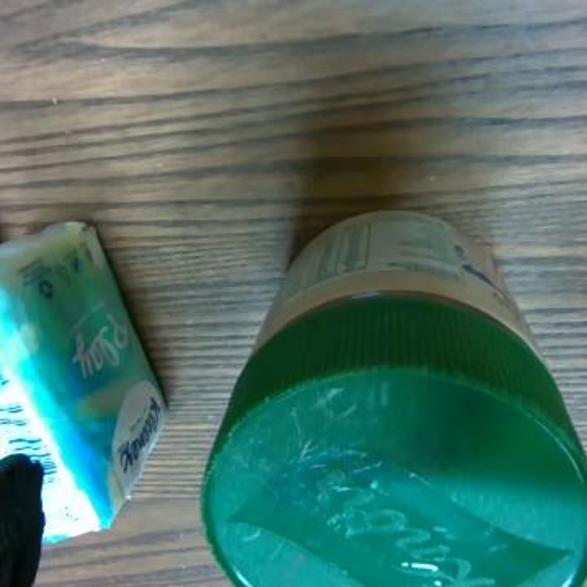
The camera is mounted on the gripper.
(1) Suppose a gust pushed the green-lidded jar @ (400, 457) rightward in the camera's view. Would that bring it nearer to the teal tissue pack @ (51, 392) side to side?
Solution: No.
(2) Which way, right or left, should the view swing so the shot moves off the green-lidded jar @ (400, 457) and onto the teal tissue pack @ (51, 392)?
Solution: Left.
